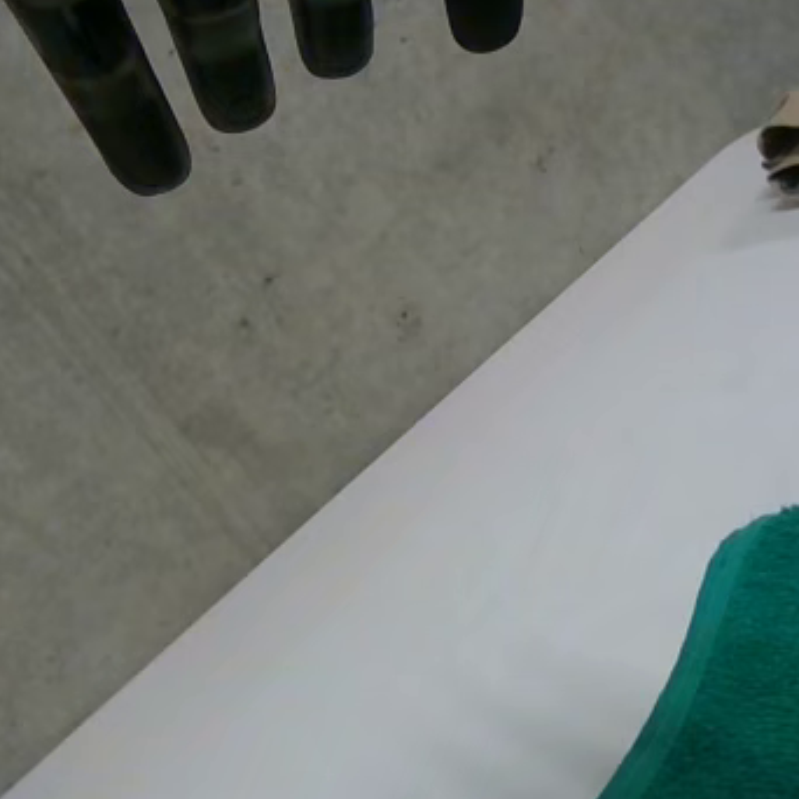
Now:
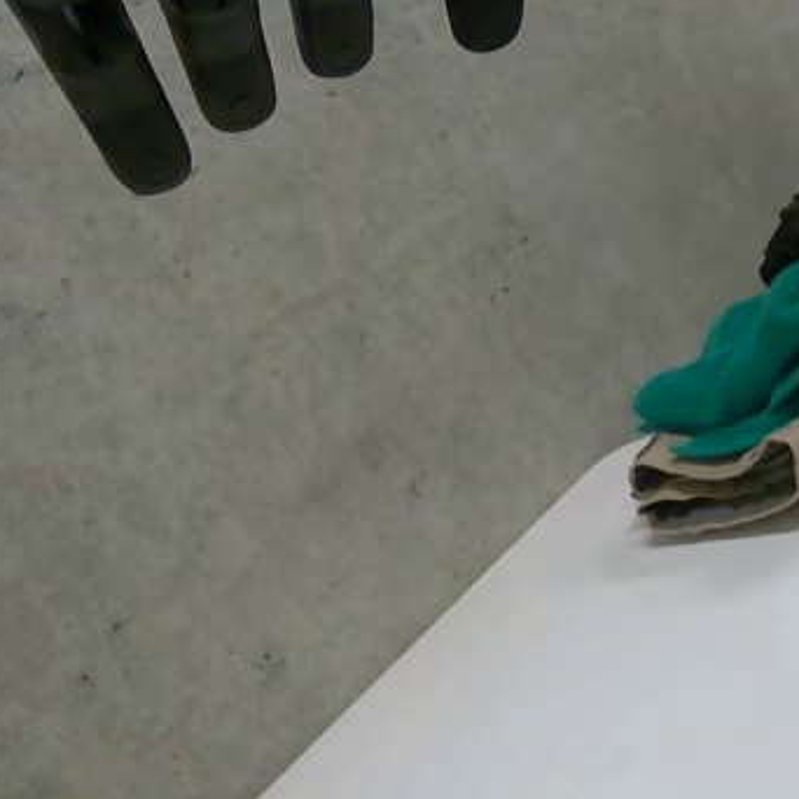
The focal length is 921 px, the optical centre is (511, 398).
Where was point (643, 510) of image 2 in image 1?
[774, 177]
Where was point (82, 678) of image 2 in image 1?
[242, 323]
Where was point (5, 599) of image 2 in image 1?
[170, 248]
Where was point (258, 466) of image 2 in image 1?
[389, 134]
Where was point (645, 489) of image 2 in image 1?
[776, 155]
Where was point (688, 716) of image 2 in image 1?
out of view
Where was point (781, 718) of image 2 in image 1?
out of view
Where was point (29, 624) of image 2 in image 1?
[192, 272]
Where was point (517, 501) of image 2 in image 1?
[643, 182]
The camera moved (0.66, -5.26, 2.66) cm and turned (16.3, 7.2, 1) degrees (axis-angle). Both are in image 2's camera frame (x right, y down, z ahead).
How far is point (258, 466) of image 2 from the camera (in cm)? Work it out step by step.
Match in image 1: (389, 134)
Lens distortion: small
With the camera's turn undone = (389, 134) rotated by (-16.3, -7.2, -1) degrees = (273, 403)
Disparity in y = 403 - 466 = -63 px
Pixels from centre = 403 - 398 = 5 px
Depth = (focal length * move down - pixels from centre * move ahead) / disparity = (921 * (-5.26) - 5 * 2.66) / (-63) = (-4844.46 - 13.3) / (-63) = -4857.76 / (-63) = 77.1 cm
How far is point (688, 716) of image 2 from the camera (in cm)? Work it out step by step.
Match in image 1: out of view, so can't triangulate
Estimated depth ≈ 45.9 cm
